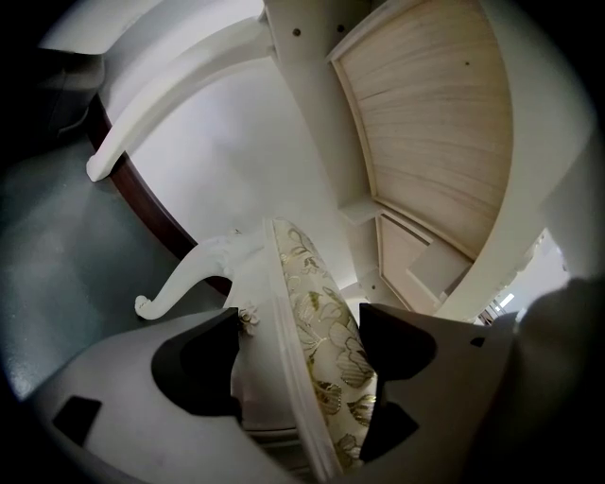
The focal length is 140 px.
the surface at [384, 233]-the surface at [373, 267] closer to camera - The surface at [384, 233].
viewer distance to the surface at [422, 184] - 20cm.
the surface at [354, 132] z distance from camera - 30cm.
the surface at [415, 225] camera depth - 25cm.
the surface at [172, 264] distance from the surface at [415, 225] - 70cm.
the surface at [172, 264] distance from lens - 38cm.
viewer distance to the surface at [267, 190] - 37cm.
